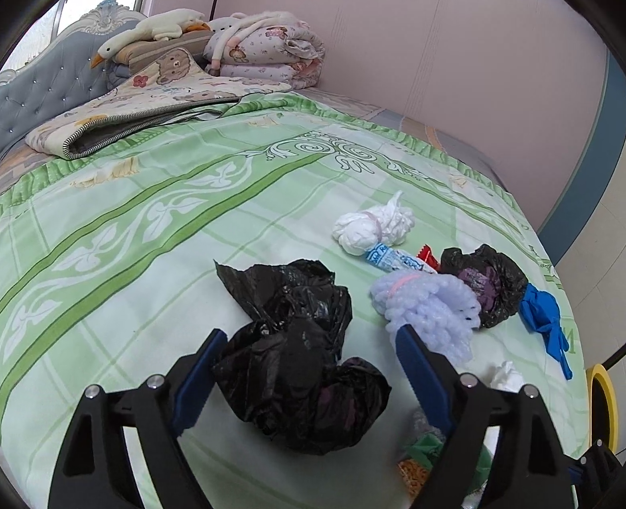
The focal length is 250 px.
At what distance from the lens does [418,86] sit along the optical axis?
3.759ft

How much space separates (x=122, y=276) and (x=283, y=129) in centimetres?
43.7

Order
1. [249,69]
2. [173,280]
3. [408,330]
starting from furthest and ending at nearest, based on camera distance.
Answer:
[249,69] > [173,280] > [408,330]

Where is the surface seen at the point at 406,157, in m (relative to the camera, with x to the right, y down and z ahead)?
(0.210, -0.220, 0.500)

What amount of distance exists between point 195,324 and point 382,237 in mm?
163

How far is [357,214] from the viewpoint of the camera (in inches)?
8.05

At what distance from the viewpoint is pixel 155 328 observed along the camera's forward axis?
0.123m

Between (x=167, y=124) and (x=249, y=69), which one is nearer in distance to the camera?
(x=167, y=124)

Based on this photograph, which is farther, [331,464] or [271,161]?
[271,161]

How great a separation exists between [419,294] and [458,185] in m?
0.462

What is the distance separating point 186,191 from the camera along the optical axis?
0.235 meters

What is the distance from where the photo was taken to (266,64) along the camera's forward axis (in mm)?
990

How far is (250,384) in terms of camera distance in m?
0.084

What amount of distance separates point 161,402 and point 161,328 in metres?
0.079

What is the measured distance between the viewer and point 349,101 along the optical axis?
117.7 centimetres

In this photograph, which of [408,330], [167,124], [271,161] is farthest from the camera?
[167,124]

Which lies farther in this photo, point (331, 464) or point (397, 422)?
point (397, 422)

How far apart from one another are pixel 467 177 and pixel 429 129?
2.633ft

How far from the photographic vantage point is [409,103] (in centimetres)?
124.4

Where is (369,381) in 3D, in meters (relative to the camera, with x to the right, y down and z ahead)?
(0.025, 0.055, 0.095)

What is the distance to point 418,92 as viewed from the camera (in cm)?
117.4

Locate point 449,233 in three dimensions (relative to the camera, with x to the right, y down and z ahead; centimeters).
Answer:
(17.6, -2.8, 28.3)

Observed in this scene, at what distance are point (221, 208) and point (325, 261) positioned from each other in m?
0.113
